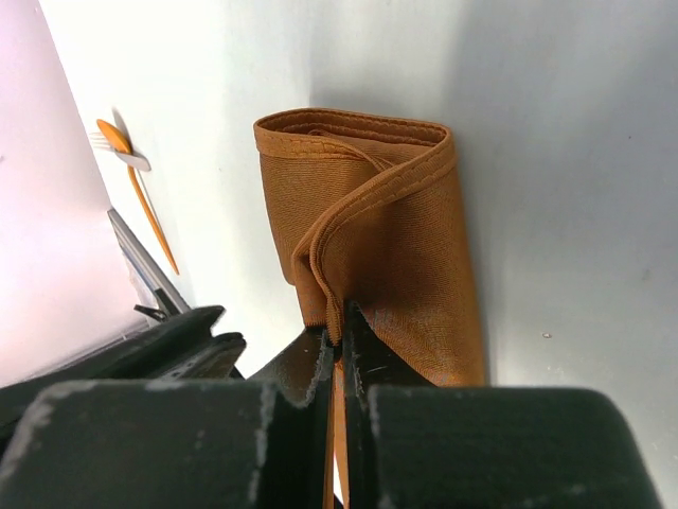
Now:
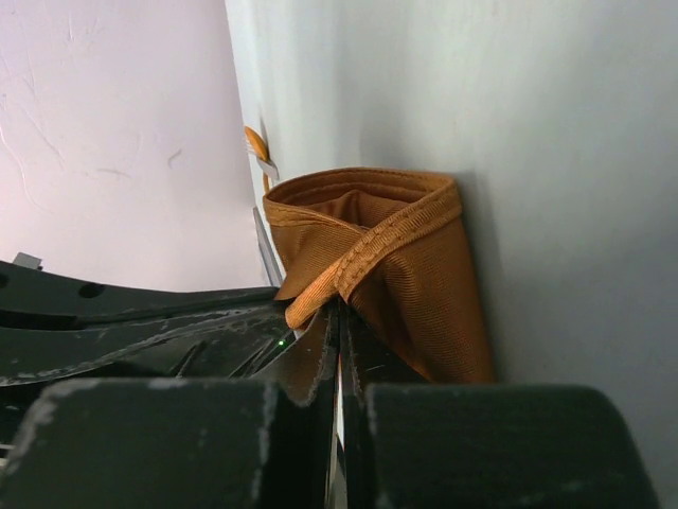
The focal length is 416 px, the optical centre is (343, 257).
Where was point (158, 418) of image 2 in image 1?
on the gripper
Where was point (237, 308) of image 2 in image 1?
moved
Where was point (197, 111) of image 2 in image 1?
[19, 108]
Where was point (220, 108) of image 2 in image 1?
[49, 103]
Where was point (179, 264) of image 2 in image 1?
[27, 287]
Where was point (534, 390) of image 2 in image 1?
on the gripper
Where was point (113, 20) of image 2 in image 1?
out of view
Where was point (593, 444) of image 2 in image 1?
on the gripper
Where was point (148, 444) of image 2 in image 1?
on the gripper
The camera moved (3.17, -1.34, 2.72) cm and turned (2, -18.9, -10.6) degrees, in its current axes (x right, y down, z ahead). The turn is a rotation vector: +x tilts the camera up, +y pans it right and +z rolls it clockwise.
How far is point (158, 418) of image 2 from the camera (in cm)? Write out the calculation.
In image 1: it moves with the camera, so can't triangulate
Estimated depth: about 3.3 cm
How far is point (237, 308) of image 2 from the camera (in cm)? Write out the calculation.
In image 1: it moved, so can't triangulate
Estimated depth: about 14.7 cm
